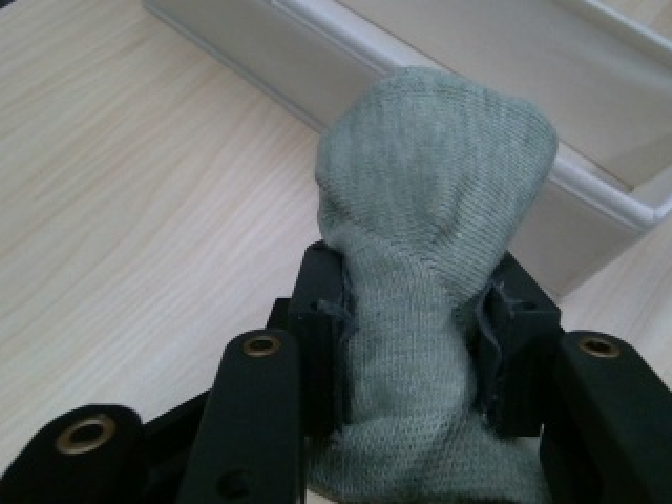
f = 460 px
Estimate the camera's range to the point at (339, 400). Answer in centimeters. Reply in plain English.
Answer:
Seen from the camera, the point at (339, 400) lies at a depth of 8.4 cm.
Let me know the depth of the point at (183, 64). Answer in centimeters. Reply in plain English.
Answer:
The point at (183, 64) sits 35.9 cm from the camera.
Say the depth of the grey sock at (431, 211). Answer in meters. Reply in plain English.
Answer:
The grey sock at (431, 211) has a depth from the camera of 0.090 m.
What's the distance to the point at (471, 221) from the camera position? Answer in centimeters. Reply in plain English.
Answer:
Along the camera's viewing axis, the point at (471, 221) is 8.9 cm out.
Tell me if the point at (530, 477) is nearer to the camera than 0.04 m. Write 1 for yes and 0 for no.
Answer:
0
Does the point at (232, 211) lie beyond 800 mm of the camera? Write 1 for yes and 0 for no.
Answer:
0
